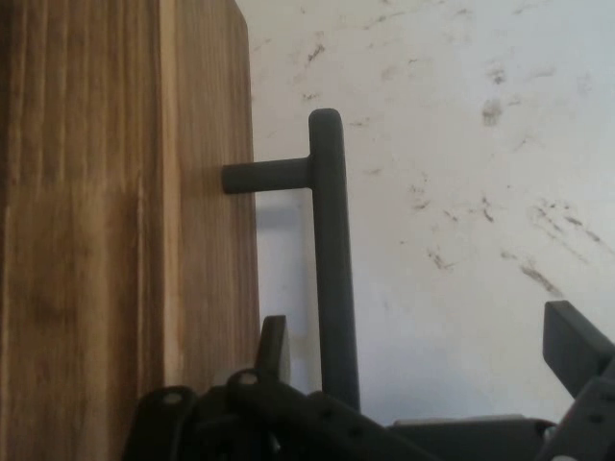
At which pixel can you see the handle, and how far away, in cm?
(327, 251), 24.4 cm

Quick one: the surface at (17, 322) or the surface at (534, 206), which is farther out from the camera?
the surface at (534, 206)

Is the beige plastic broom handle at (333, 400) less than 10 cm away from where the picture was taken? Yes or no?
can't see any beige plastic broom handle

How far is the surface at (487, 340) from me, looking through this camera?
29.7 cm

